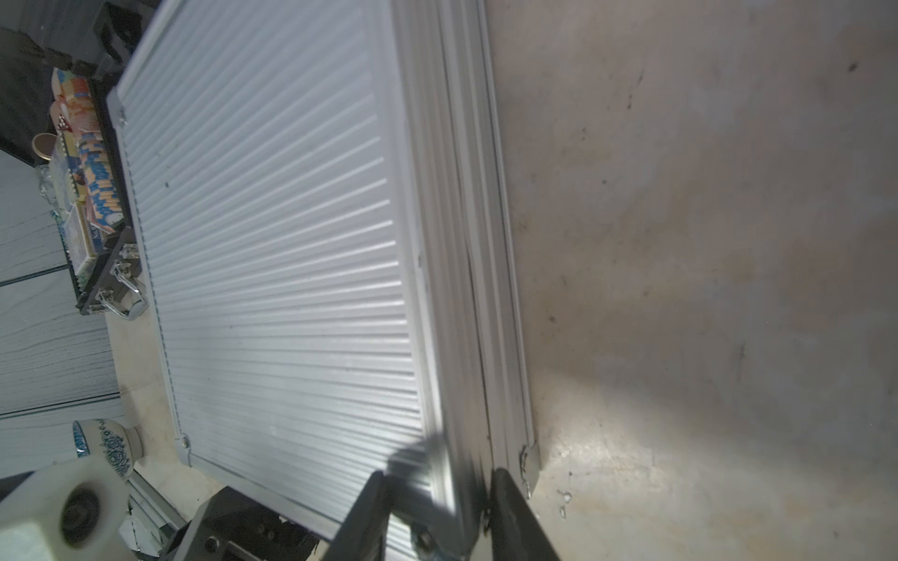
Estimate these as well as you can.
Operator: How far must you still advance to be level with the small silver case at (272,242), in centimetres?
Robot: About 3.6 centimetres
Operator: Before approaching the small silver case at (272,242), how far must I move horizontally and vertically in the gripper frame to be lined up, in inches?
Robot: Left by 2.3 inches, up by 2.2 inches
